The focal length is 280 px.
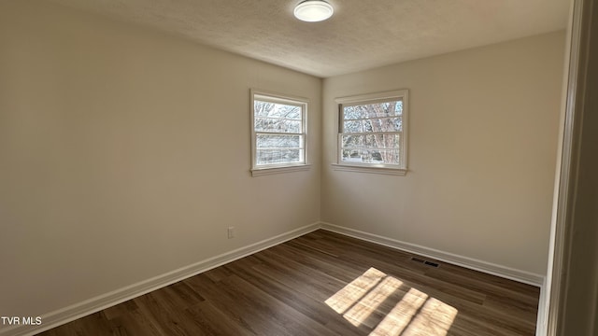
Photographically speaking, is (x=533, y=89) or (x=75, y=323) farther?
(x=533, y=89)

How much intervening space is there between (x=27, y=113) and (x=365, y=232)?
3856 millimetres

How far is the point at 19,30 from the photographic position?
2.01 m

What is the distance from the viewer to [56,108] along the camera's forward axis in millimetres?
2180

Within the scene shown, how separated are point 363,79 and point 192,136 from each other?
2.45m

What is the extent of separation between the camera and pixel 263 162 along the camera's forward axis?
382cm

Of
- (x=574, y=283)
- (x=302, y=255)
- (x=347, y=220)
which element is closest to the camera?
(x=574, y=283)

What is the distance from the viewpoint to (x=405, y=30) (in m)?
2.58

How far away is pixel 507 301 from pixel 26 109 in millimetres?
4246

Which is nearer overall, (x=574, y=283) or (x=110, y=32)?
(x=574, y=283)

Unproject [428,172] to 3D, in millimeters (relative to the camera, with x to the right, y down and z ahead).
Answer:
(1597, 52, 3482)

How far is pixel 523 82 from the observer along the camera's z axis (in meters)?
2.79

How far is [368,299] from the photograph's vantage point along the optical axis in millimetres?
2615

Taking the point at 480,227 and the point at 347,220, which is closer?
the point at 480,227

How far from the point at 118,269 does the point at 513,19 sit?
13.4 feet

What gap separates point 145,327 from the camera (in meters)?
2.22

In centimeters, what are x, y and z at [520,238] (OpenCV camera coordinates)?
(229, 73, 291)

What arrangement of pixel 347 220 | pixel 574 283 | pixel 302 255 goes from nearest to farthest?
pixel 574 283 → pixel 302 255 → pixel 347 220

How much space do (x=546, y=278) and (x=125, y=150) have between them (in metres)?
4.10

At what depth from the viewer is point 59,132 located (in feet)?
7.22

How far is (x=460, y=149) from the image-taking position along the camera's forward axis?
3221 mm

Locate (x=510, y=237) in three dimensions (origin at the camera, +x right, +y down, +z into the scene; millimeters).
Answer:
(2229, 733, 2973)

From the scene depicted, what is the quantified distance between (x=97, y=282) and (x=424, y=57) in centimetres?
410
